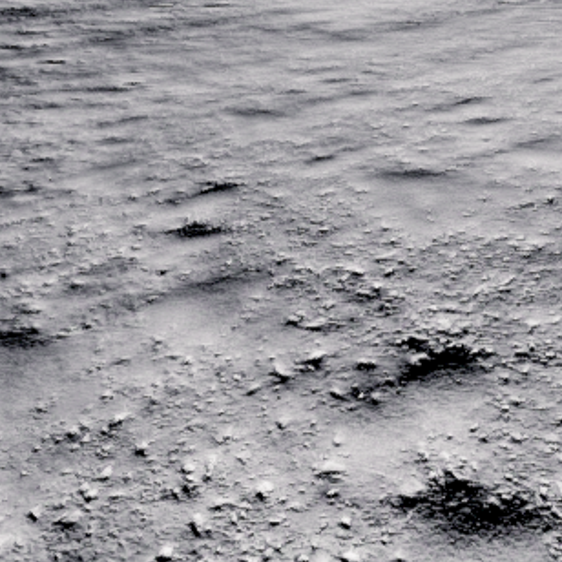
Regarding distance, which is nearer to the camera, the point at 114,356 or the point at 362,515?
the point at 362,515

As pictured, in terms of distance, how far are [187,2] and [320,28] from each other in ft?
27.8

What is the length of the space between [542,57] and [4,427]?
9.90 m

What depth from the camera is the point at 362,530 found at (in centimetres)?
306

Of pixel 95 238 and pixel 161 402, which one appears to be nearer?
pixel 161 402

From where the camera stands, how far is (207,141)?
29.3 feet

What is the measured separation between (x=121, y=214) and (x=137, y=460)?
12.7ft

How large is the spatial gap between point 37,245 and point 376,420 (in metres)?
4.67

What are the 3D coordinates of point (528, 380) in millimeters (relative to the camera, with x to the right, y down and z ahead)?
(1527, 605, 3534)

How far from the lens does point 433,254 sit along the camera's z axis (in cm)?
495

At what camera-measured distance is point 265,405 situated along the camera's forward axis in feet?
13.0

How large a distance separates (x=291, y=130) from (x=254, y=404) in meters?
5.57

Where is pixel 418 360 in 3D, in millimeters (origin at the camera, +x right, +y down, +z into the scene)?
(935, 515, 3936)

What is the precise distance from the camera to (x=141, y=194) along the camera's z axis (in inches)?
297

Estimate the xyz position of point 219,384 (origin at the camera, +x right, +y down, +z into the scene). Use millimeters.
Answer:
(-380, 666, 4245)

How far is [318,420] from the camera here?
374 centimetres

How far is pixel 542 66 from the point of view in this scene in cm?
921

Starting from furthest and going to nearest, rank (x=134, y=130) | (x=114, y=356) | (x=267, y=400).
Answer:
(x=134, y=130) > (x=114, y=356) > (x=267, y=400)

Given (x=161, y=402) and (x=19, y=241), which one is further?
(x=19, y=241)

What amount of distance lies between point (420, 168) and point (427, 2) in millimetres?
13569

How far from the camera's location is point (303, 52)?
13353mm

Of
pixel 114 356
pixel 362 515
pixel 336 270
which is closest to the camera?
pixel 362 515

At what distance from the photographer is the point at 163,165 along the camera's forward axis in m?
8.34
